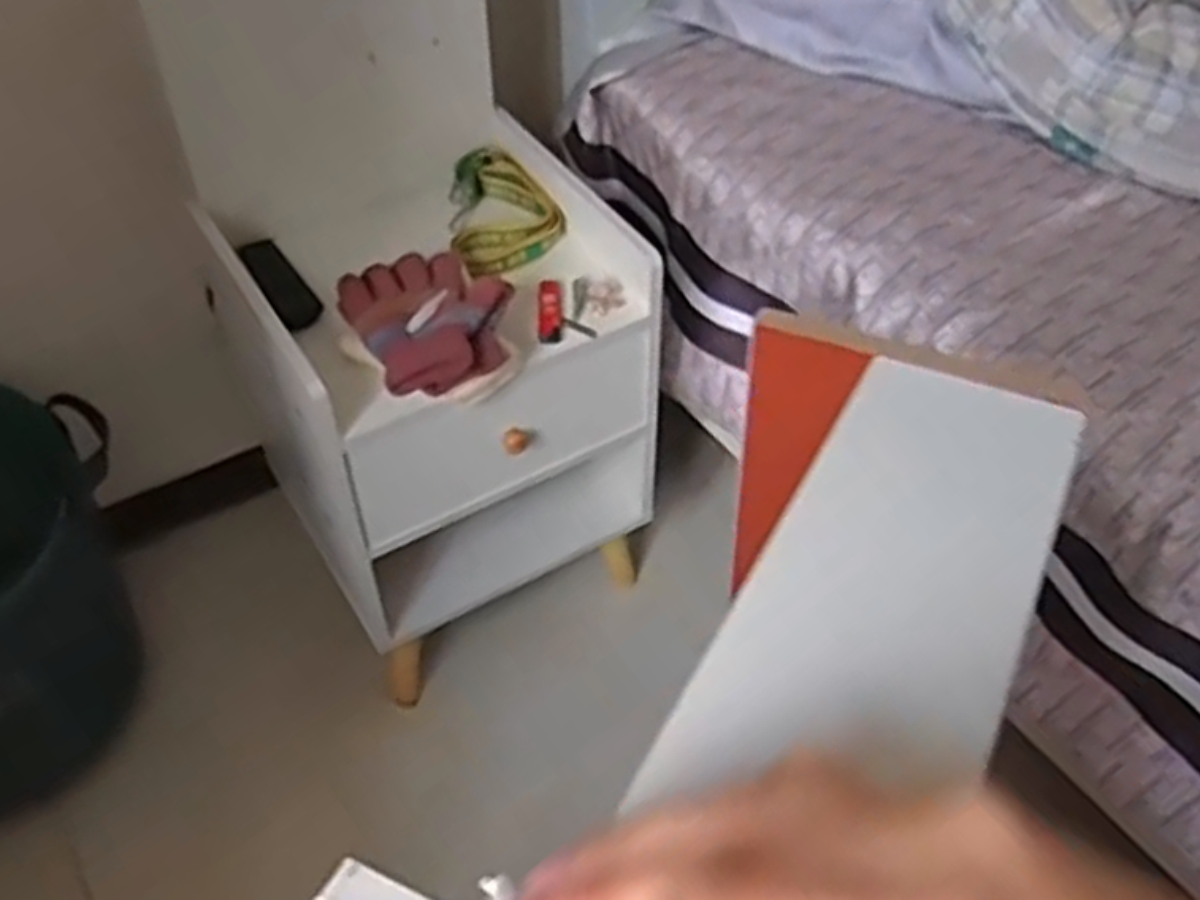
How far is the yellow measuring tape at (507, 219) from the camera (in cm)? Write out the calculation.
Endpoints: (491, 145), (491, 276)
True size ≈ 12.9 cm
Size in the image = 276 − 145 = 131 px
Focal length ≈ 1130 px
Depth = focal length × true size / size in the image = 1130 × 12.9 / 131 = 111.3 cm
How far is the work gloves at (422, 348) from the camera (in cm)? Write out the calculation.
Endpoints: (336, 291), (513, 291)
True size ≈ 14.9 cm
Size in the image = 513 − 336 = 177 px
Depth = focal length × true size / size in the image = 1130 × 14.9 / 177 = 95.1 cm
